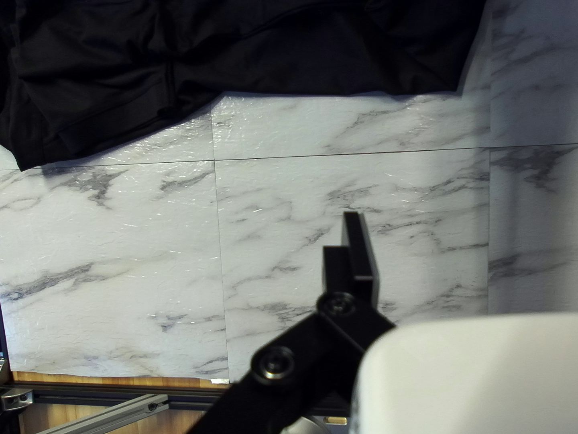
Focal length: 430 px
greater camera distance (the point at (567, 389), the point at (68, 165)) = the point at (68, 165)
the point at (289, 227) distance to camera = 0.492 m
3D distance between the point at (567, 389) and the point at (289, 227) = 0.432 m
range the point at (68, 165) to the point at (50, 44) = 0.137 m
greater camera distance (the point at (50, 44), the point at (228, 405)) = the point at (50, 44)
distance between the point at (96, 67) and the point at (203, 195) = 0.179 m
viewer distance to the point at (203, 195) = 0.504 m
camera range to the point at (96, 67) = 0.473 m
